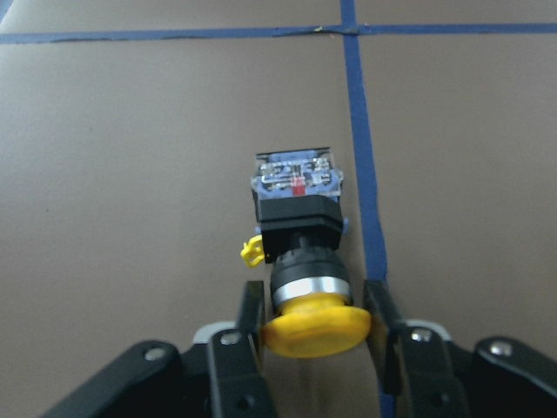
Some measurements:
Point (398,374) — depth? 4.1 in.
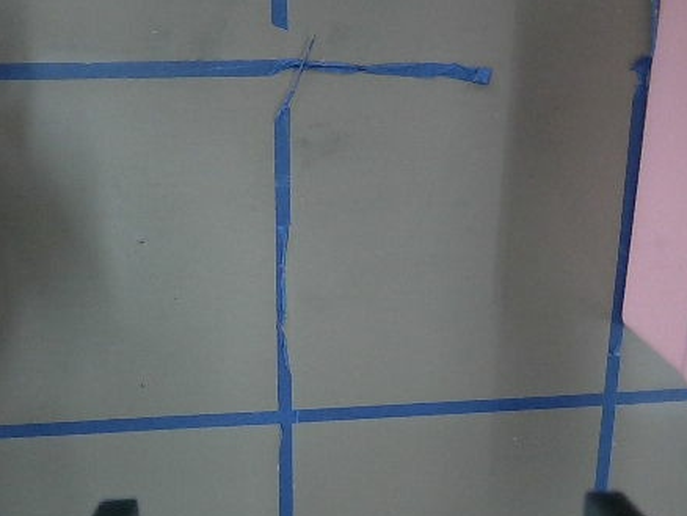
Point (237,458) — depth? 20.1 in.
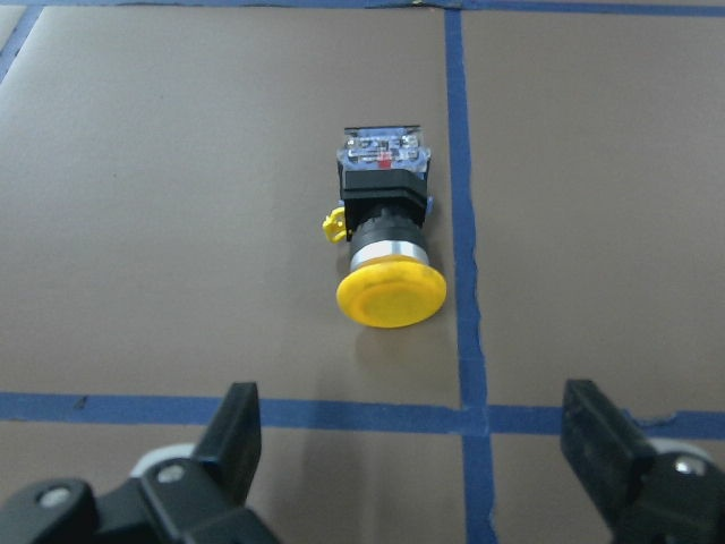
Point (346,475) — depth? 6.8 in.
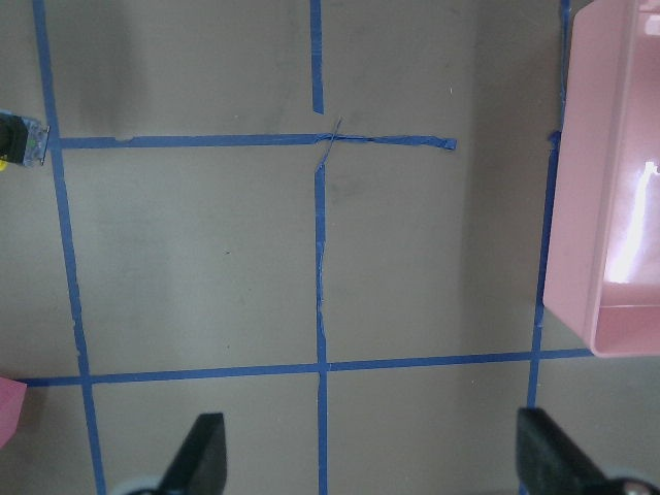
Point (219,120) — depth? 17.5 in.
